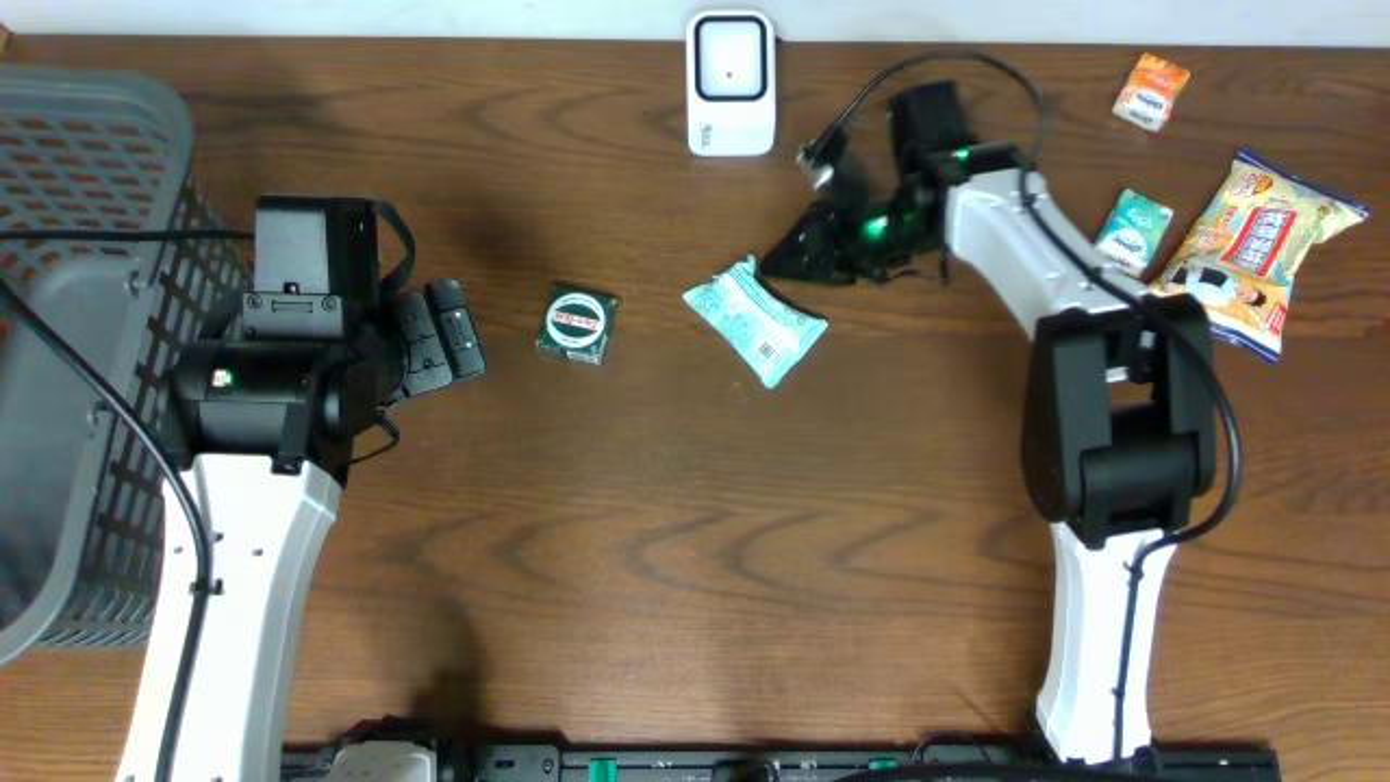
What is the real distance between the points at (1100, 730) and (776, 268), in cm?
46.3
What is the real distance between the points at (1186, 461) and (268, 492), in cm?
48.1
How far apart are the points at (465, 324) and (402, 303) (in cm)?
4.4
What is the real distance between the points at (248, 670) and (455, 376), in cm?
26.0
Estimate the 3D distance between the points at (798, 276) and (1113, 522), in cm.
37.6
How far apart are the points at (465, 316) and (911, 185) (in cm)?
33.9
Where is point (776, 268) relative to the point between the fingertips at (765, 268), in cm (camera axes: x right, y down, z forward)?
0.9, 0.2, -1.5
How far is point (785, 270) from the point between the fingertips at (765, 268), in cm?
2.9
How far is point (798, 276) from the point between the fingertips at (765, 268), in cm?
4.7
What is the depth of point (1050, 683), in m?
0.692
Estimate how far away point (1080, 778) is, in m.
0.671
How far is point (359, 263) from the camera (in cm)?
52.6
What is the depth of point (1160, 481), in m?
0.561
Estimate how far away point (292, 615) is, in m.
0.448
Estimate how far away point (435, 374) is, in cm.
63.5
